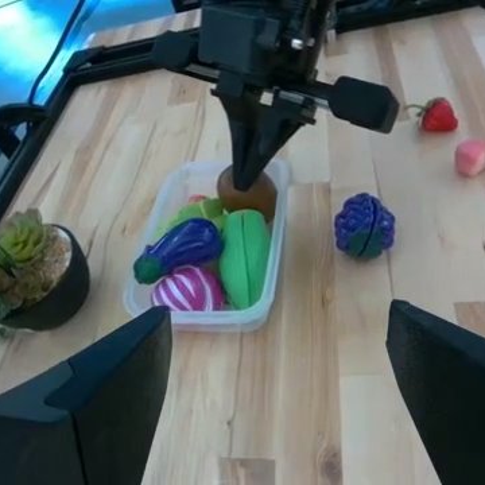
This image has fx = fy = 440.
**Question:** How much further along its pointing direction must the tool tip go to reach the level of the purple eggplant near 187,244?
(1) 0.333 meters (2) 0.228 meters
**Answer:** 2

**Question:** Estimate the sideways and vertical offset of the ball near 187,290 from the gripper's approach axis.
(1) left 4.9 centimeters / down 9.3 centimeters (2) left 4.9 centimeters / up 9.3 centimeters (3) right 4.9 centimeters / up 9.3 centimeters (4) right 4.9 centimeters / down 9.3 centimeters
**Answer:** 1

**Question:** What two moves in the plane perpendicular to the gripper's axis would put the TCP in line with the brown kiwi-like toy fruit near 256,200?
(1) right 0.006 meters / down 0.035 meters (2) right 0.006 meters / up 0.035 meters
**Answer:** 1

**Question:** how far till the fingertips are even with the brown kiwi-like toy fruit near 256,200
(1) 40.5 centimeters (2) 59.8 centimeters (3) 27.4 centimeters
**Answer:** 3

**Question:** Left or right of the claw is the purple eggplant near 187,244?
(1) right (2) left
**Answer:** 2

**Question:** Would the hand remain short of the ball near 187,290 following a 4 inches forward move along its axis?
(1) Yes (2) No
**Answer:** 1

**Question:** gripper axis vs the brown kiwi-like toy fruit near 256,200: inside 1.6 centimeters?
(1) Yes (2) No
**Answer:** 2

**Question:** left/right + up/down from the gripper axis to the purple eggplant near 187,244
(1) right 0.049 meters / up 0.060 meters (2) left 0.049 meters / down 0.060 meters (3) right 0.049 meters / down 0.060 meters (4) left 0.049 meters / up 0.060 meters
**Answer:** 2

